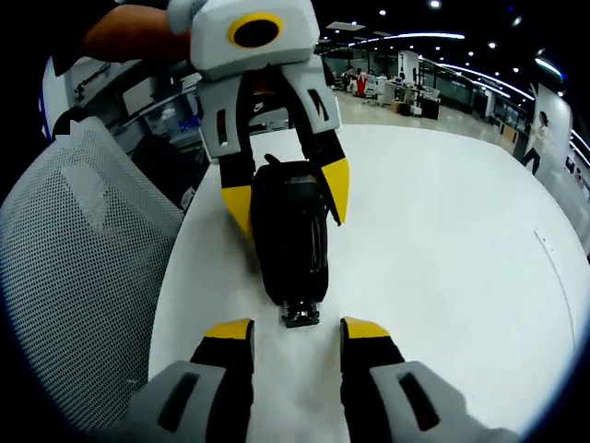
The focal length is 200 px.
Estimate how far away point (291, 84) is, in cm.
10.4
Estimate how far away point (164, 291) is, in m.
0.158
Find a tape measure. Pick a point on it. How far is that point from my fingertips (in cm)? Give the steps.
Where the fingertips would meet: at (303, 317), depth ≈ 12.5 cm
Tape measure: at (290, 238), depth ≈ 10.8 cm
Ahead = object depth − fingertip depth = 10.8 − 12.5 = -1.7 cm
Right of the fingertips ≈ -0.8 cm
Down from the fingertips ≈ -5.6 cm
Straight-line distance = √(ahead² + right² + down²) = √((-1.7)² + (-0.8)² + (-5.6)²) = 5.9 cm
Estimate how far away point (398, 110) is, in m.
3.223
